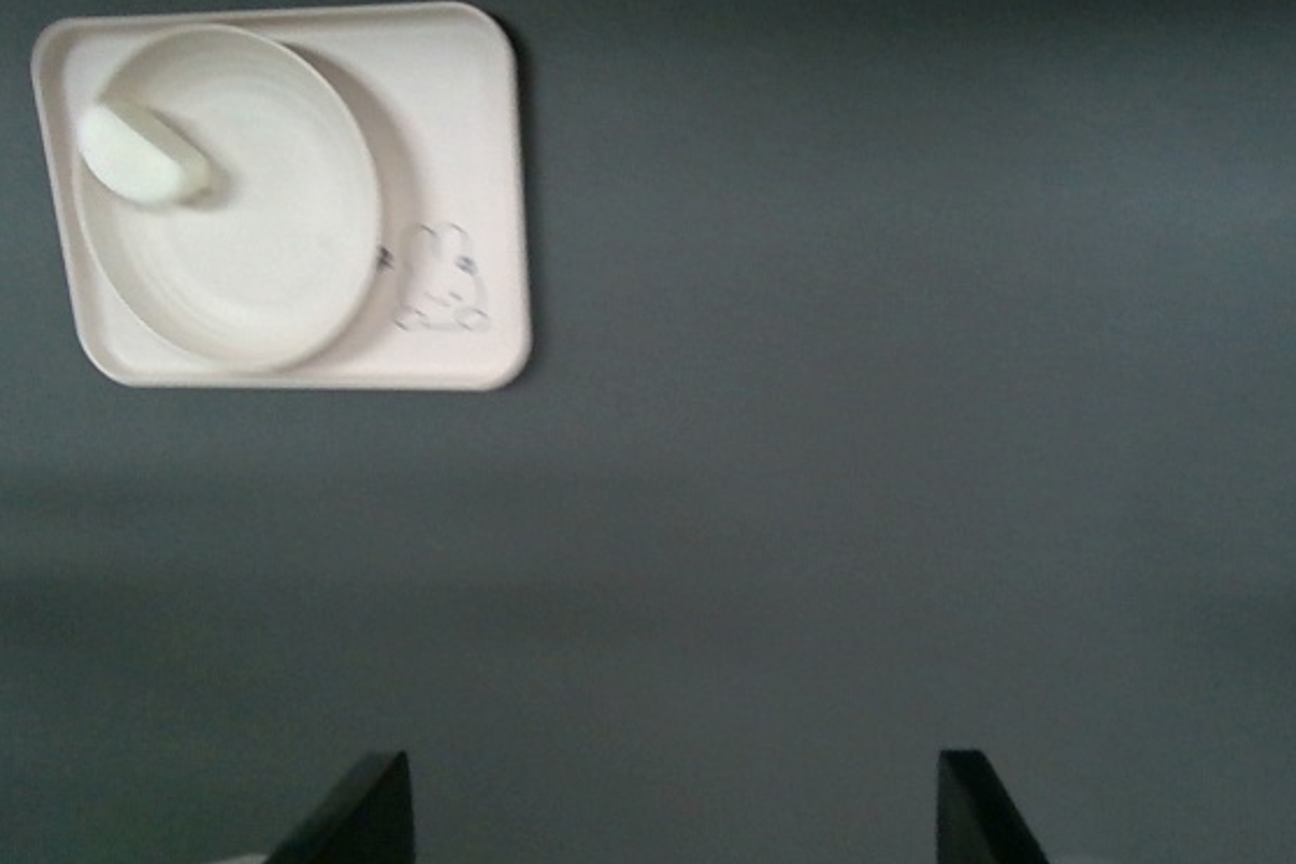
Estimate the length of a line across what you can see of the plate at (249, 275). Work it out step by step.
Physical size ≈ 19.6 cm
Edge pixels: (179, 347), (285, 49)
Apparent size = √((285 − 179)² + (347 − 49)²) = 316 px
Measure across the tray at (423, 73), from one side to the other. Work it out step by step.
Physical size ≈ 22.3 cm
Edge pixels: (273, 9), (289, 385)
Apparent size = √((289 − 273)² + (385 − 9)²) = 376 px
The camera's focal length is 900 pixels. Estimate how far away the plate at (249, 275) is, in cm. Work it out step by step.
Distance = focal length × physical size ÷ apparent size = 900 × 19.6 ÷ 316 = 55.8 cm
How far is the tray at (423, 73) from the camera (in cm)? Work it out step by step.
Distance = focal length × physical size ÷ apparent size = 900 × 22.3 ÷ 376 = 53.4 cm
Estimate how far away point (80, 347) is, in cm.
58.8
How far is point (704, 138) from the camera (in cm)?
50.7
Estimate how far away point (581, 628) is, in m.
0.587
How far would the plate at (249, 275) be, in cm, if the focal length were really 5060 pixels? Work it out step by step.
Distance = focal length × physical size ÷ apparent size = 5060 × 19.6 ÷ 316 = 313.8 cm
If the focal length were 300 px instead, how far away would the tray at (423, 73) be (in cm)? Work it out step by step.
Distance = focal length × physical size ÷ apparent size = 300 × 22.3 ÷ 376 = 17.8 cm
